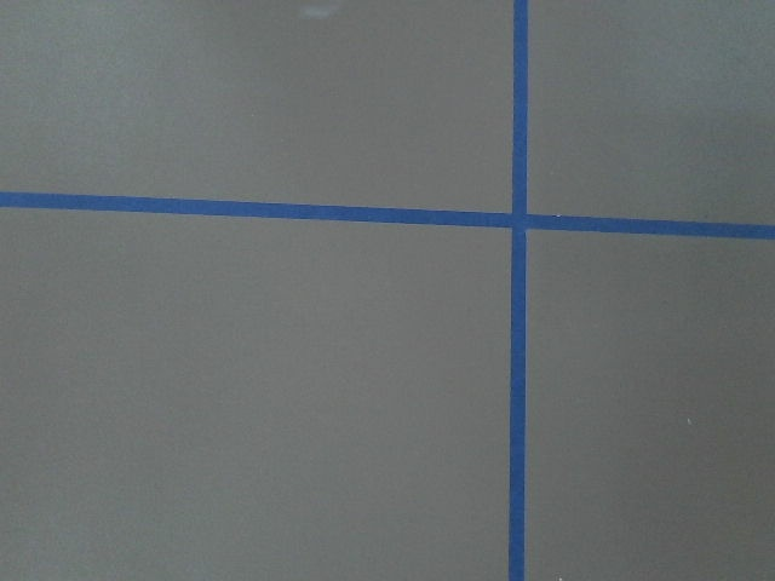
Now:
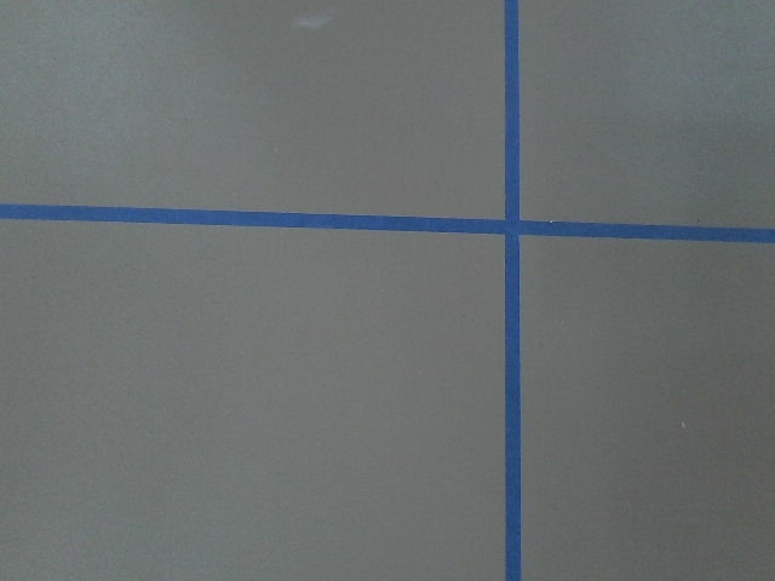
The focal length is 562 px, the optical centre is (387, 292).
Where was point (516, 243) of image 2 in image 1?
[523, 237]
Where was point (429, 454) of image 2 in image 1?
[433, 449]
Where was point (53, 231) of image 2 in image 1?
[56, 221]
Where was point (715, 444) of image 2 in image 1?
[720, 442]
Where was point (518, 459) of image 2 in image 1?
[523, 454]
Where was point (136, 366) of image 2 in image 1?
[138, 357]
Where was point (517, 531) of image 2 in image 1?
[521, 527]
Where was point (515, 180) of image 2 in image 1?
[522, 174]
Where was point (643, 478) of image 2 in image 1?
[648, 475]
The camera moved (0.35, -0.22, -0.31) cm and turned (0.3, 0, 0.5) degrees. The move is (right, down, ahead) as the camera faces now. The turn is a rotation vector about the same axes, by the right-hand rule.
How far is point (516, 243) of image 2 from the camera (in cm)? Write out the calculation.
Same point in image 1: (523, 237)
Lens distortion: small
Without the rotation = (523, 237) rotated by (-0.3, 0, -0.5) degrees = (522, 239)
Disparity in x = 522 - 516 = 6 px, too small to triangulate
Estimated depth ≈ 37.5 cm
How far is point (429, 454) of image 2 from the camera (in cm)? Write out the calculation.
Same point in image 1: (433, 449)
Lens distortion: small
Without the rotation = (433, 449) rotated by (-0.3, 0, -0.5) degrees = (434, 452)
Disparity in x = 434 - 429 = 5 px, too small to triangulate
Estimated depth ≈ 36.0 cm
